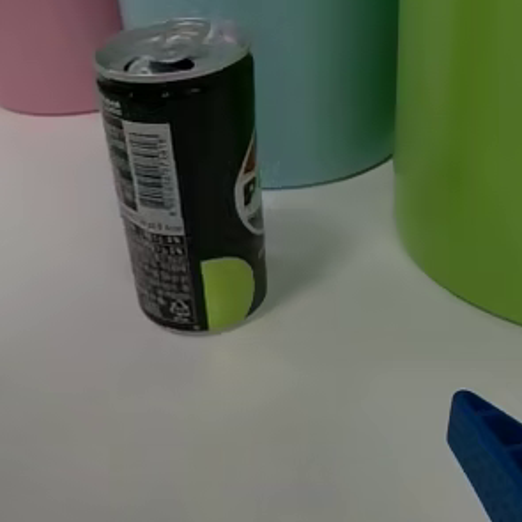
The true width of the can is 49 millimetres.
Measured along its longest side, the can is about 112 millimetres.
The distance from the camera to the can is 219 millimetres.
